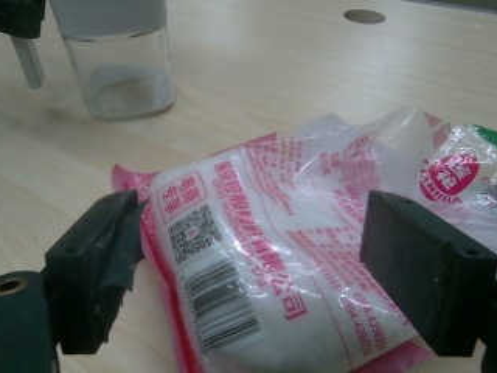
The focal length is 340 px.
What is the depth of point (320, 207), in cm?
16.5
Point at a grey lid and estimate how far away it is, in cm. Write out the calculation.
Location: (89, 19)
Endpoints: (56, 19), (165, 19)
Apparent span = 165 - 56 = 109 px
Physical span ≈ 6.9 cm
Depth = focal length * physical span / apparent span = 340 * 6.9 / 109 = 21.5 cm
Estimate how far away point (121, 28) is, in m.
0.21
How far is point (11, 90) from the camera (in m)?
0.31
